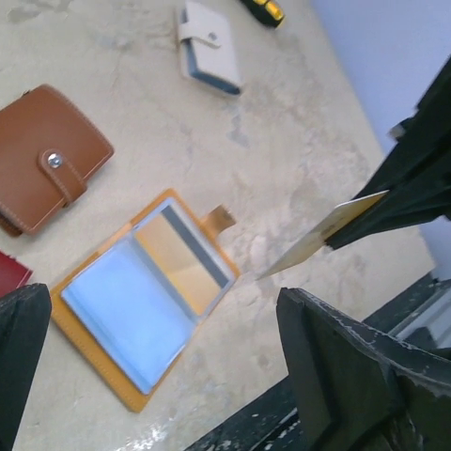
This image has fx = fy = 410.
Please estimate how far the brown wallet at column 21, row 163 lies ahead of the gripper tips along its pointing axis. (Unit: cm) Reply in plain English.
Estimated 13 centimeters.
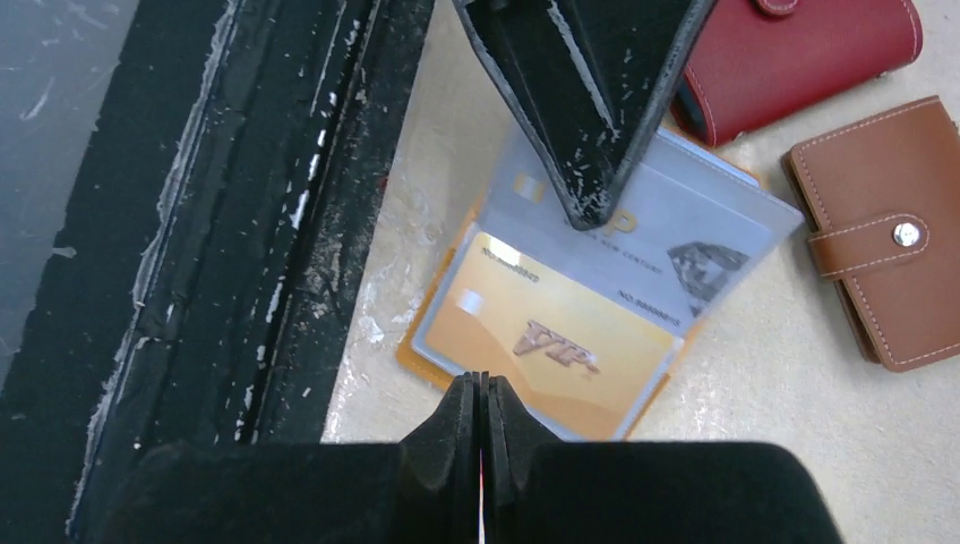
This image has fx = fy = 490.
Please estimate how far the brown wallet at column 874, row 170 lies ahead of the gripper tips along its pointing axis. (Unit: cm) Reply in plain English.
Estimated 10 centimeters.
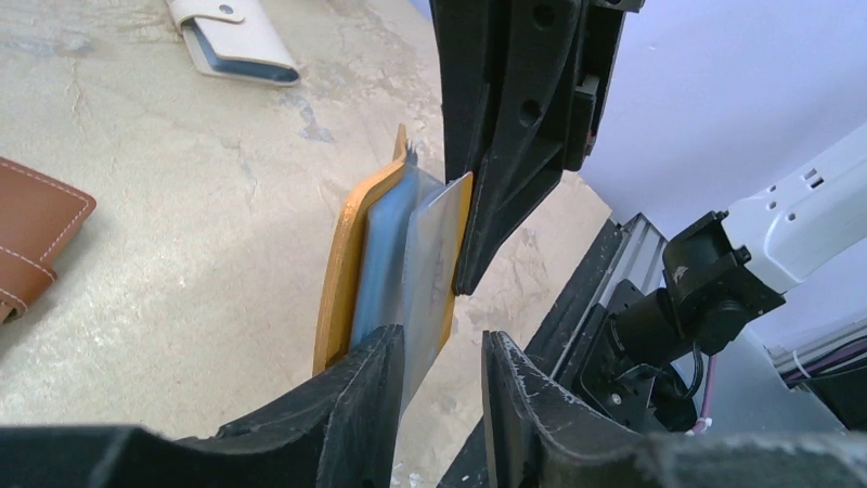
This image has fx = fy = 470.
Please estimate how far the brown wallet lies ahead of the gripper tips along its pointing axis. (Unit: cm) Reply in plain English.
Estimated 8 centimeters.
